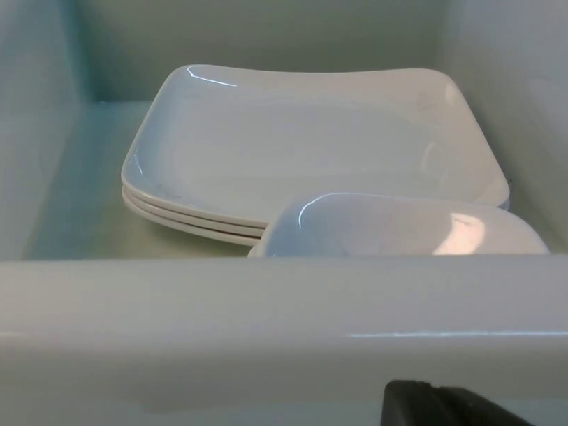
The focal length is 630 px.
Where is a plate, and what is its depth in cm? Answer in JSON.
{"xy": [254, 138], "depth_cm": 46.3}
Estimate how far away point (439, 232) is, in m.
0.309
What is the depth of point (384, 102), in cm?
50.1
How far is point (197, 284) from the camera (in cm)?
13.5
